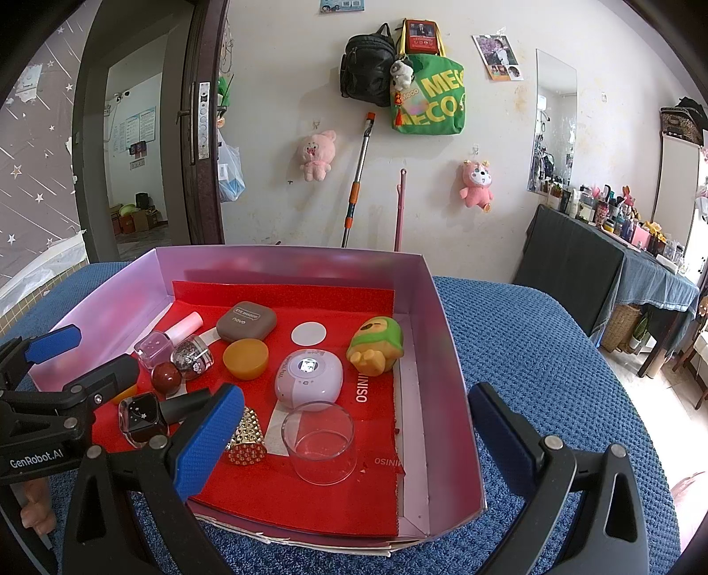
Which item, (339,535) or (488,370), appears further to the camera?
(488,370)

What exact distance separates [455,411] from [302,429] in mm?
100

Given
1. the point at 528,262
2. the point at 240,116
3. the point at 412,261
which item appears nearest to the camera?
the point at 412,261

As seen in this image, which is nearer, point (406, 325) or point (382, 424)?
point (382, 424)

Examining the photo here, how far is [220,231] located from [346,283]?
0.646 metres

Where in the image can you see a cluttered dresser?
(620, 247)

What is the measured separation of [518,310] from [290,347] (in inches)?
11.01

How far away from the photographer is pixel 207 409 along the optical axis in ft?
0.269

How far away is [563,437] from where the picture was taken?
14.8cm

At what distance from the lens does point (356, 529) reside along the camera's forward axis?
0.108 m

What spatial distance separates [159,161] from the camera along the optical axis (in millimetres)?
2658

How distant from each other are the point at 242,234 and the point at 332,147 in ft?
2.221

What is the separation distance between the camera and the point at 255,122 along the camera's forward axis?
1.044 meters

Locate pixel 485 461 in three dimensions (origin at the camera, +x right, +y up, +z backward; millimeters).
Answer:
(87, -104, -145)

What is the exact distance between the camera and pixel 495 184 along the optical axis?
115.8cm

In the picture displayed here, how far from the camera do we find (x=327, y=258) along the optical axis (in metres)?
0.259

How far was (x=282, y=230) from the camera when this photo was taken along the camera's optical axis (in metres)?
1.347

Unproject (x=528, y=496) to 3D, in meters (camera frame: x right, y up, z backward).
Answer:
(0.050, -0.055, -0.052)

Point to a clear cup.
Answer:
(319, 442)
